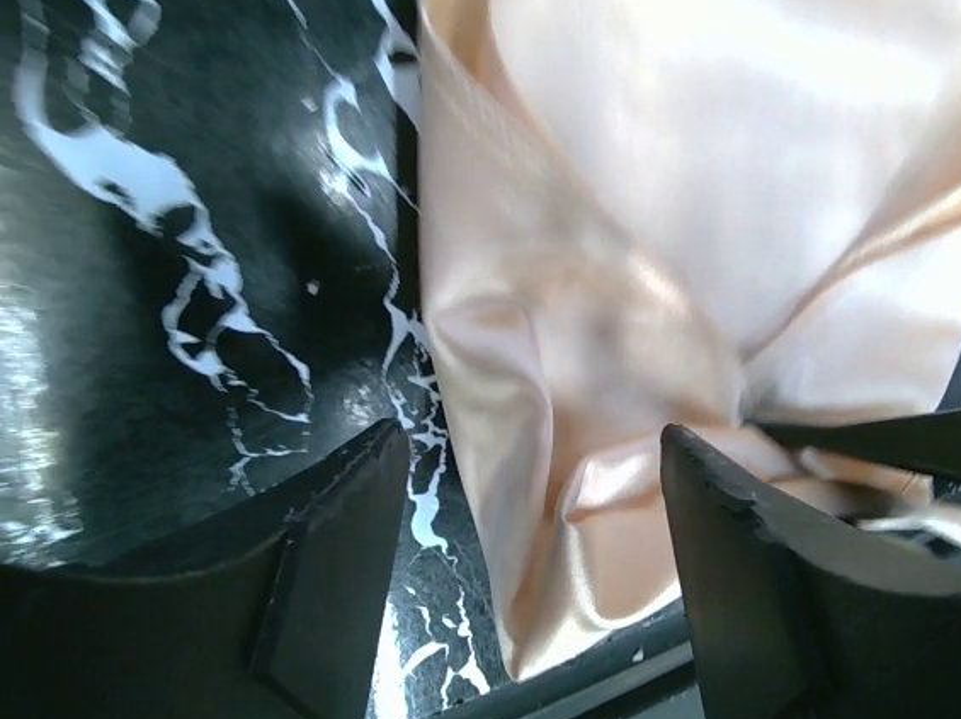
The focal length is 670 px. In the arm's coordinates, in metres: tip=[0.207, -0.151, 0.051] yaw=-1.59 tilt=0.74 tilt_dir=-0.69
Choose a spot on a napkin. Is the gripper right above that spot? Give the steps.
Napkin: pixel (732, 172)
Where the gripper would land: (491, 402)
Offset right in the image: about 0.091 m
Offset up in the image: about 0.055 m
Image right, in the arm's axes = (cos(yaw), sin(yaw)) = (cos(-1.59), sin(-1.59)) = (-0.019, -1.000)
Image up, in the arm's axes = (-sin(yaw), cos(yaw)) = (1.000, -0.019)
Move = offset right * image right + offset up * image up = 0.091 * (-0.019, -1.000) + 0.055 * (1.000, -0.019) = (0.053, -0.092) m
Goal = tip + move = (0.207, -0.151) + (0.053, -0.092) = (0.260, -0.243) m
Length of the move = sqrt(0.053^2 + (-0.092)^2) = 0.106 m
Lined up (within 0.02 m)? 0.106 >= 0.02, so no
